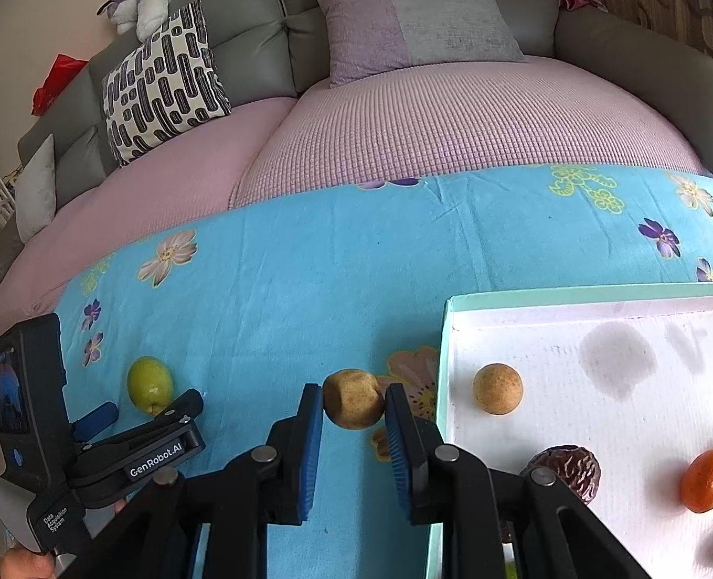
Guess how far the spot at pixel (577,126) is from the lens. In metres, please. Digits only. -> 0.302
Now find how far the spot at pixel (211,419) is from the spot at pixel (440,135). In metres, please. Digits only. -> 0.366
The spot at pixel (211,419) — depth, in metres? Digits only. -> 0.192
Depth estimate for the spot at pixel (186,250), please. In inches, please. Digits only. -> 12.4
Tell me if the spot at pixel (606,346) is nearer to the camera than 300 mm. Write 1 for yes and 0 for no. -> 1
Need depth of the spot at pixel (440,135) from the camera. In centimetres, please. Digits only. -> 33.8
